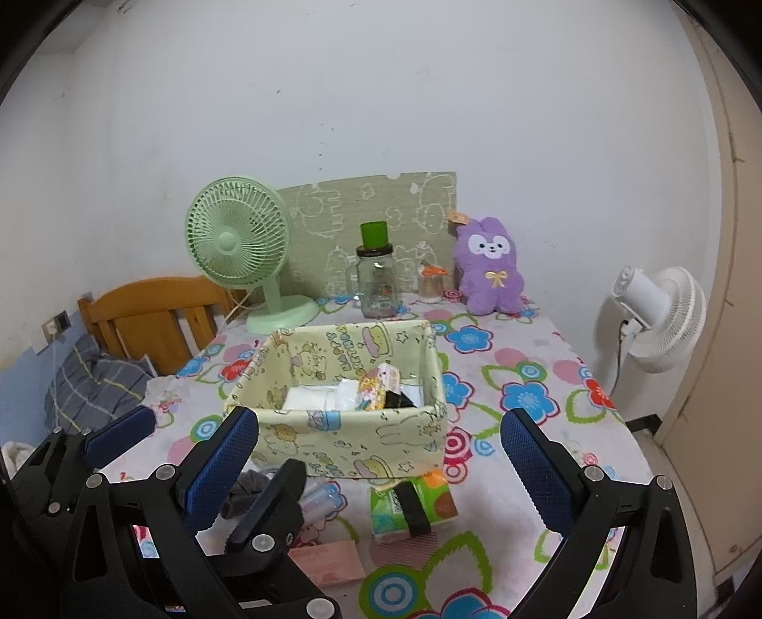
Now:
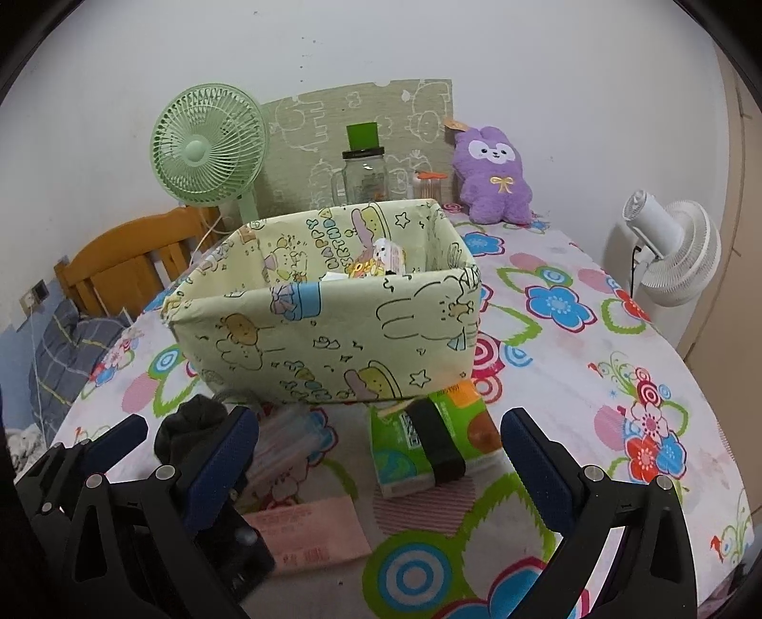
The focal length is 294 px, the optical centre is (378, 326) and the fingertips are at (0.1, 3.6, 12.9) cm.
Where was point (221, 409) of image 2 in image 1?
[266, 480]
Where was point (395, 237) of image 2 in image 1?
[395, 351]
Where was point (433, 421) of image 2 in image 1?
[411, 497]
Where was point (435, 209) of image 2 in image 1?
[427, 333]
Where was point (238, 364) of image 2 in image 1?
[279, 451]
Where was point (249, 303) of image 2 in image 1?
[293, 419]
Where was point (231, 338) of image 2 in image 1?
[276, 435]
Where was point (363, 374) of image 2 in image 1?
[366, 462]
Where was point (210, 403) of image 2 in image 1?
[258, 476]
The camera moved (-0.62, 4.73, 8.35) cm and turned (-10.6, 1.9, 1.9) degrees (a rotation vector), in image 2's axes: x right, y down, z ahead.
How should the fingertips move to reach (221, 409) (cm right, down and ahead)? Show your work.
In image 1: (266, 480)
Lens distortion: significant, but it mostly cancels in the depth
Without the rotation = (266, 480) rotated by (10.6, -1.9, -1.9) degrees = (268, 421)
Parallax in x = 268 - 221 = 47 px
Pixels from centre = 268 - 378 = -110 px
Depth = (focal length * move right - pixels from centre * move ahead) / parallax = (294 * (-0.62) - (-110) * 8.35) / 47 = (-182.28 - (-918.5)) / 47 = 736.22 / 47 = 15.7 cm
Right of the camera ≈ -9.7 cm
Down from the camera ≈ 5.1 cm
From the fingertips = (right, down, depth) - fingertips = (-9.7, 5.1, 15.7) - (0.1, 3.6, 12.9) = (-9.8, 1.5, 2.8) cm
Is that point where the fingertips would close? no
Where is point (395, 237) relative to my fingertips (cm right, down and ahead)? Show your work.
In image 1: (395, 351)
Lens distortion: small
Without the rotation = (395, 351) rotated by (10.6, -1.9, -1.9) degrees = (385, 296)
Parallax in y = 296 - 237 = 59 px
Pixels from centre = 296 - 326 = -30 px
Depth = (focal length * move down - pixels from centre * move ahead) / parallax = (294 * 4.73 - (-30) * 8.35) / 59 = (1390.62 - (-250.5)) / 59 = 1641.12 / 59 = 27.8 cm
Right of the camera ≈ 1.6 cm
Down from the camera ≈ -8.7 cm
From the fingertips = (right, down, depth) - fingertips = (1.6, -8.7, 27.8) - (0.1, 3.6, 12.9) = (1.5, -12.3, 14.9) cm
Is that point where the fingertips would close? no
